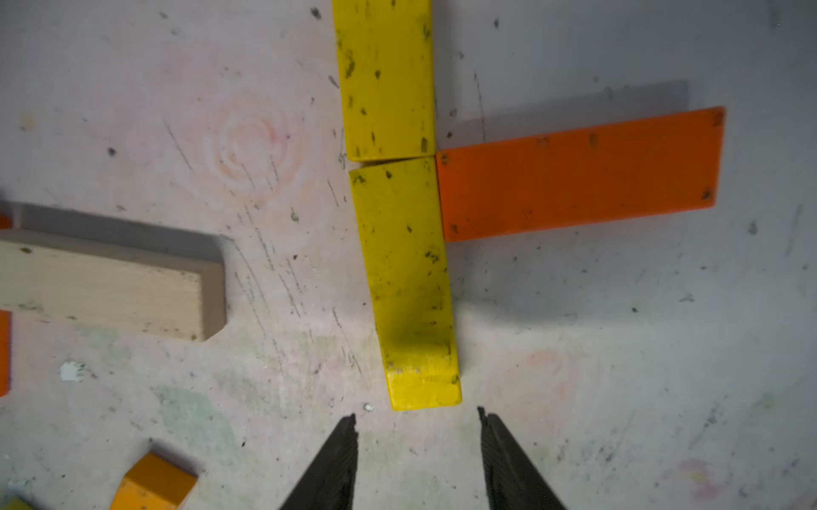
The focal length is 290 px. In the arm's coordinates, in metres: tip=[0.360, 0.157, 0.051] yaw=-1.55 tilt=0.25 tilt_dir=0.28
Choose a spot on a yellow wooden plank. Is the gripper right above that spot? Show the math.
Yellow wooden plank: pixel (395, 194)
Where the gripper would land: (416, 386)
Error right in the picture ≈ -0.008 m
Error up in the picture ≈ 0.070 m
Picture right, in the arm's axes = (cos(yaw), sin(yaw)) = (cos(-1.55), sin(-1.55)) = (0.021, -1.000)
Picture up, in the arm's axes = (-sin(yaw), cos(yaw)) = (1.000, 0.021)
Move = error right * picture right + error up * picture up = -0.008 * (0.021, -1.000) + 0.070 * (1.000, 0.021) = (0.070, 0.009) m
New position = tip + move = (0.360, 0.157) + (0.070, 0.009) = (0.430, 0.166) m
Length of the move = sqrt(0.070^2 + 0.009^2) = 0.071 m
Lined up (within 0.02 m)? 0.071 >= 0.02, so no
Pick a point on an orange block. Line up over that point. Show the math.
Orange block: pixel (634, 168)
Where the gripper would land: (416, 386)
Error right in the picture ≈ 0.069 m
Error up in the picture ≈ 0.079 m
Picture right, in the arm's axes = (cos(yaw), sin(yaw)) = (cos(-1.55), sin(-1.55)) = (0.021, -1.000)
Picture up, in the arm's axes = (-sin(yaw), cos(yaw)) = (1.000, 0.021)
Move = error right * picture right + error up * picture up = 0.069 * (0.021, -1.000) + 0.079 * (1.000, 0.021) = (0.080, -0.067) m
New position = tip + move = (0.360, 0.157) + (0.080, -0.067) = (0.440, 0.090) m
Length of the move = sqrt(0.080^2 + (-0.067)^2) = 0.104 m
Lined up before the move (within 0.02 m)? 0.104 >= 0.02, so no
